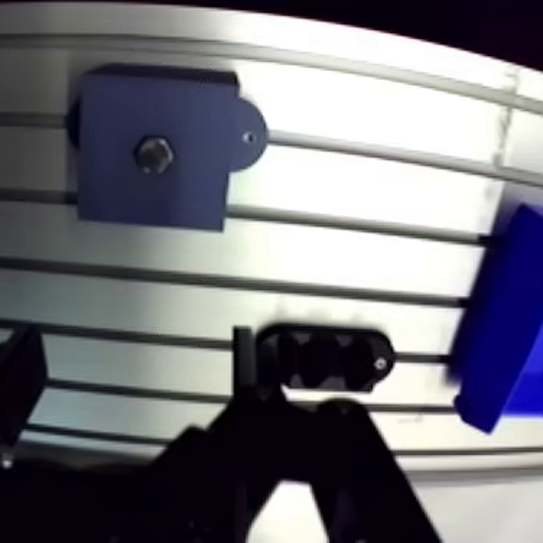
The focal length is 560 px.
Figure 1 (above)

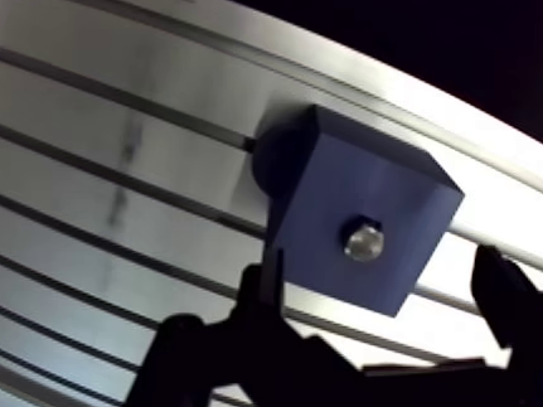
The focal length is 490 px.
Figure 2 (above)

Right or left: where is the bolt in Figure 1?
Left.
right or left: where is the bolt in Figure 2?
Right.
